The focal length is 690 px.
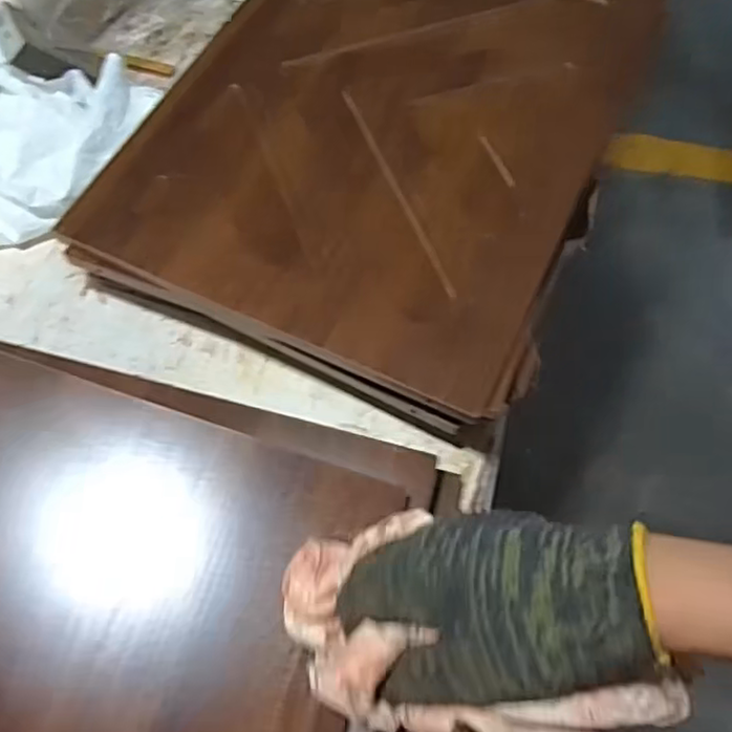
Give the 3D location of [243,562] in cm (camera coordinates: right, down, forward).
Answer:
(-6.8, 10.8, 38.4)

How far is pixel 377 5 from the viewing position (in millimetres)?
575

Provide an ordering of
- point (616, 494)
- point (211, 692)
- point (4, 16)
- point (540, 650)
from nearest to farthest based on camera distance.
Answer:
point (540, 650) < point (211, 692) < point (4, 16) < point (616, 494)

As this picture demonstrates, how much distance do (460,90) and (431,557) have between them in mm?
383

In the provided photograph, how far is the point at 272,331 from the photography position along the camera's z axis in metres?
0.442

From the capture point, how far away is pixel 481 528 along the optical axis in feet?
1.038

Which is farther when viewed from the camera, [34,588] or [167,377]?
[167,377]

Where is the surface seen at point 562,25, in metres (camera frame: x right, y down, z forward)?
(0.161, -0.279, 0.561)

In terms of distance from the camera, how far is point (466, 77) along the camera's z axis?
0.545 metres

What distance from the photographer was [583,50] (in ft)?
1.789

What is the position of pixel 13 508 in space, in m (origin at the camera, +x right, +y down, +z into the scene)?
(-0.198, 0.080, 0.380)

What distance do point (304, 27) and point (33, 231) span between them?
28.2 cm

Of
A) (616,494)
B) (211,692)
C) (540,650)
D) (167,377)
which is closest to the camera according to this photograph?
(540,650)

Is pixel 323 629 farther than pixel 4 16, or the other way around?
pixel 4 16

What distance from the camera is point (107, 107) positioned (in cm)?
56.9

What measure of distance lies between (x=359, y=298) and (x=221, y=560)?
7.25 inches

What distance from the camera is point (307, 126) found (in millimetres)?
523

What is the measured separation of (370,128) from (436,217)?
0.321 ft

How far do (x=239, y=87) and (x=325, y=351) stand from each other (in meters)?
0.250

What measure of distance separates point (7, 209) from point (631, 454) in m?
1.201

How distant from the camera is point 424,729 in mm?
320

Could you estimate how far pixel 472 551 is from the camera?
304 mm

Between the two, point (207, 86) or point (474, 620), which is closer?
point (474, 620)
